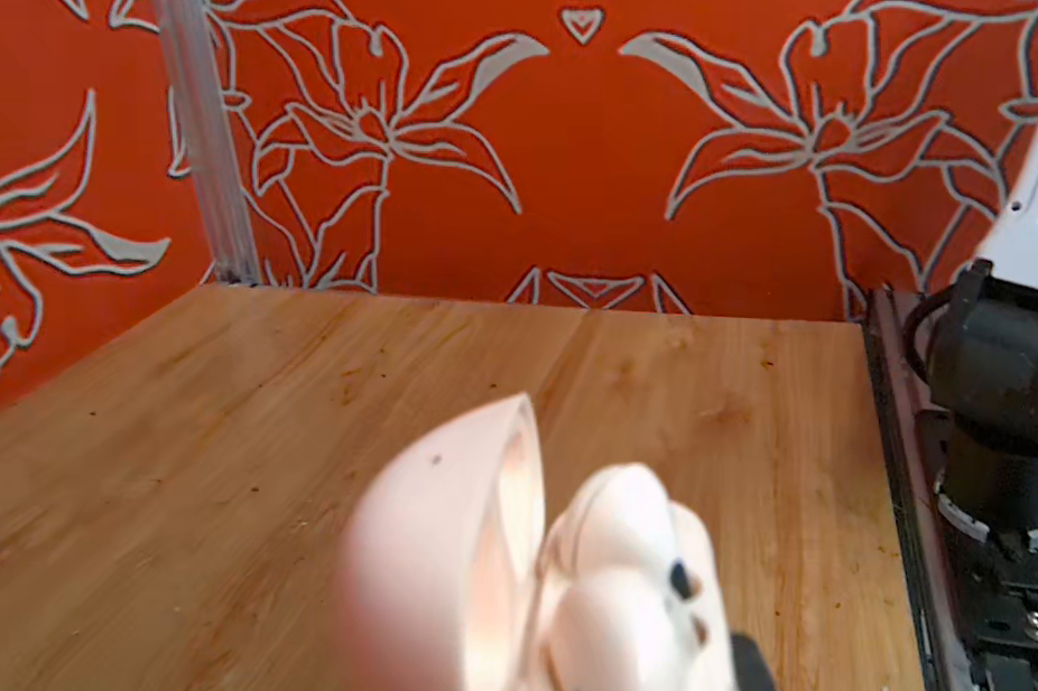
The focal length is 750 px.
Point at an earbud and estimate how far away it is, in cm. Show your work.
Pixel: (621, 644)
Opposite edges: (546, 649), (688, 677)
Apparent span = sqrt((688 - 546)^2 + (677 - 649)^2) = 145 px
Physical span: about 1.3 cm
Distance = focal length * physical span / apparent span = 750 * 1.3 / 145 = 6.7 cm
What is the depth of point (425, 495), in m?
0.079
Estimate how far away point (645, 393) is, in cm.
61.1
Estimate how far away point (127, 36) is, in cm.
77.0
